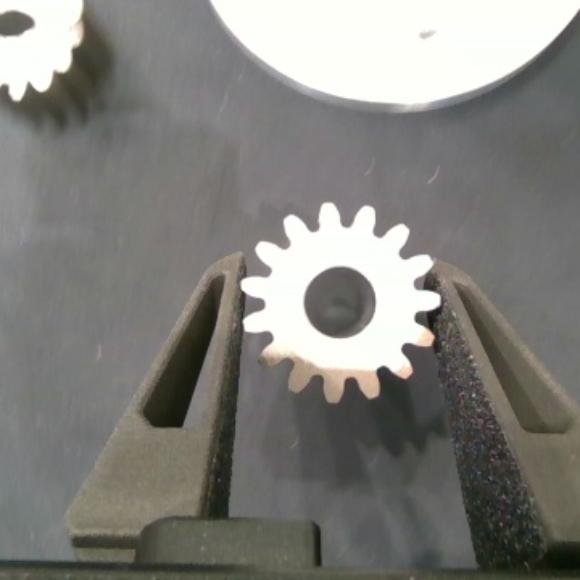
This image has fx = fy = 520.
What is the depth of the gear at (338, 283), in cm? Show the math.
Physical size ≈ 3.6 cm
Endpoints: (329, 203), (350, 377)
Apparent size = √((350 − 329)² + (377 − 203)²) = 175 px
Depth = focal length × physical size / apparent size = 520 × 3.6 / 175 = 10.7 cm
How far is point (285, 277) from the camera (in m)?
0.106
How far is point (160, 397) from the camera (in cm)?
8.3
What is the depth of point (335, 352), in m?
0.105
